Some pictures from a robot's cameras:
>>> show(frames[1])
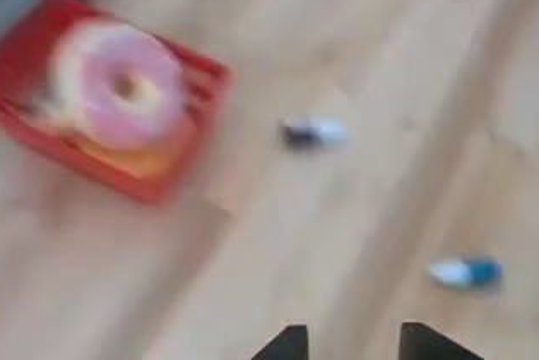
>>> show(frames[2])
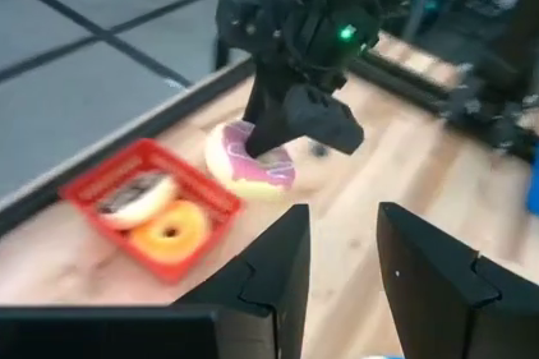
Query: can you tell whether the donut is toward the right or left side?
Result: Left
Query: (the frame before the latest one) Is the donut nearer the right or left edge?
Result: Left
